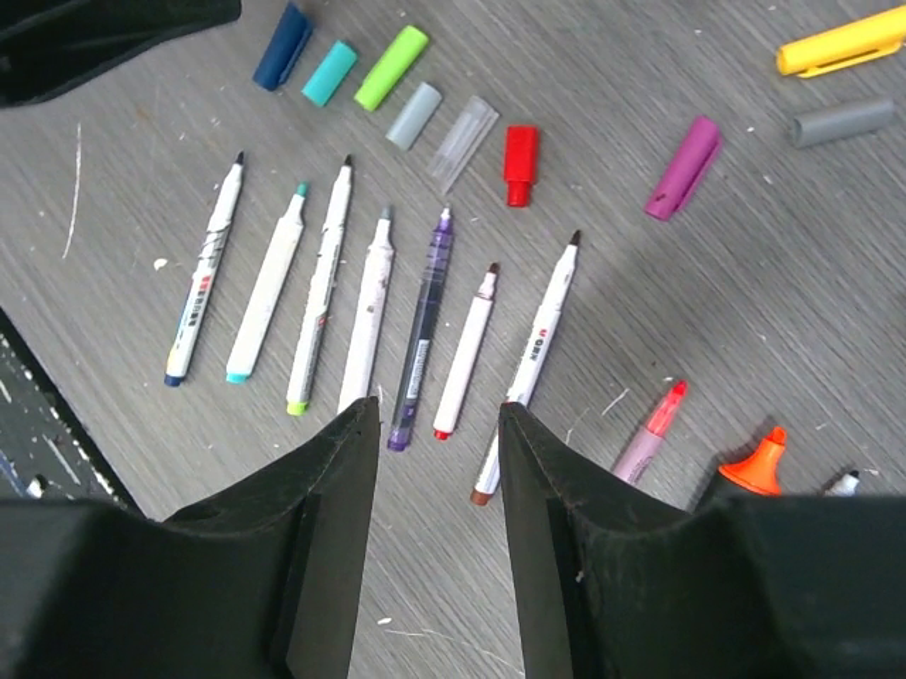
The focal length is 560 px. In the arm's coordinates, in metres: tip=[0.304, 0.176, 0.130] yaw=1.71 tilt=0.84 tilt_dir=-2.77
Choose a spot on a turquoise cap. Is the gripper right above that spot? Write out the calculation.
Turquoise cap: pixel (341, 57)
Where the gripper would land: (504, 368)
Offset right in the picture ≈ -0.076 m
Offset up in the picture ≈ 0.148 m
Picture right, in the arm's axes = (cos(yaw), sin(yaw)) = (cos(1.71), sin(1.71)) = (-0.139, 0.990)
Picture up, in the arm's axes = (-sin(yaw), cos(yaw)) = (-0.990, -0.139)
Move = offset right × picture right + offset up × picture up = -0.076 × (-0.139, 0.990) + 0.148 × (-0.990, -0.139) = (-0.136, -0.096) m
Target = tip + move = (0.304, 0.176) + (-0.136, -0.096) = (0.168, 0.080) m
Distance to move = √((-0.136)² + (-0.096)²) = 0.166 m
Lined up (within 0.02 m)? 0.166 ≥ 0.02, so no
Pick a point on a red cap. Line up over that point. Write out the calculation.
Red cap: pixel (520, 156)
Where the gripper would land: (504, 368)
Offset right in the picture ≈ 0.009 m
Offset up in the picture ≈ 0.095 m
Picture right, in the arm's axes = (cos(yaw), sin(yaw)) = (cos(1.71), sin(1.71)) = (-0.139, 0.990)
Picture up, in the arm's axes = (-sin(yaw), cos(yaw)) = (-0.990, -0.139)
Move = offset right × picture right + offset up × picture up = 0.009 × (-0.139, 0.990) + 0.095 × (-0.990, -0.139) = (-0.095, -0.004) m
Target = tip + move = (0.304, 0.176) + (-0.095, -0.004) = (0.209, 0.172) m
Distance to move = √((-0.095)² + (-0.004)²) = 0.095 m
Lined up already (within 0.02 m)? 0.095 ≥ 0.02, so no
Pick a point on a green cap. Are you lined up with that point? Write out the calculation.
Green cap: pixel (404, 50)
Where the gripper would land: (504, 368)
Offset right in the picture ≈ -0.044 m
Offset up in the picture ≈ 0.147 m
Picture right, in the arm's axes = (cos(yaw), sin(yaw)) = (cos(1.71), sin(1.71)) = (-0.139, 0.990)
Picture up, in the arm's axes = (-sin(yaw), cos(yaw)) = (-0.990, -0.139)
Move = offset right × picture right + offset up × picture up = -0.044 × (-0.139, 0.990) + 0.147 × (-0.990, -0.139) = (-0.139, -0.064) m
Target = tip + move = (0.304, 0.176) + (-0.139, -0.064) = (0.165, 0.112) m
Distance to move = √((-0.139)² + (-0.064)²) = 0.153 m
Lined up (within 0.02 m)? 0.153 ≥ 0.02, so no
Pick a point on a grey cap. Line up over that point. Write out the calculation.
Grey cap: pixel (422, 105)
Where the gripper would land: (504, 368)
Offset right in the picture ≈ -0.037 m
Offset up in the picture ≈ 0.121 m
Picture right, in the arm's axes = (cos(yaw), sin(yaw)) = (cos(1.71), sin(1.71)) = (-0.139, 0.990)
Picture up, in the arm's axes = (-sin(yaw), cos(yaw)) = (-0.990, -0.139)
Move = offset right × picture right + offset up × picture up = -0.037 × (-0.139, 0.990) + 0.121 × (-0.990, -0.139) = (-0.115, -0.053) m
Target = tip + move = (0.304, 0.176) + (-0.115, -0.053) = (0.189, 0.123) m
Distance to move = √((-0.115)² + (-0.053)²) = 0.127 m
Lined up already (within 0.02 m)? 0.127 ≥ 0.02, so no
